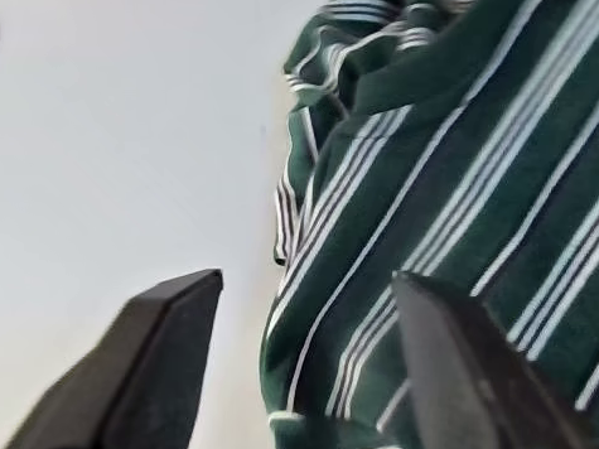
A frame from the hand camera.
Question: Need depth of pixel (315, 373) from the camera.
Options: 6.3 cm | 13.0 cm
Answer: 13.0 cm

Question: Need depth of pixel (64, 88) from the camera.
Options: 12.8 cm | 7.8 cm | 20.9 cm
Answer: 20.9 cm

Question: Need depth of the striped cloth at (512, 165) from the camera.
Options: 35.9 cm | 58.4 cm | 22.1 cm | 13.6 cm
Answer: 13.6 cm

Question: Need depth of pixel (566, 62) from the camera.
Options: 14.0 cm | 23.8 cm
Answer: 14.0 cm

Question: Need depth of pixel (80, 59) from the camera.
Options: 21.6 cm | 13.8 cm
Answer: 21.6 cm

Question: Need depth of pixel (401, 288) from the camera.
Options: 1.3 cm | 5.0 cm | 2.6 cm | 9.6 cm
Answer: 9.6 cm

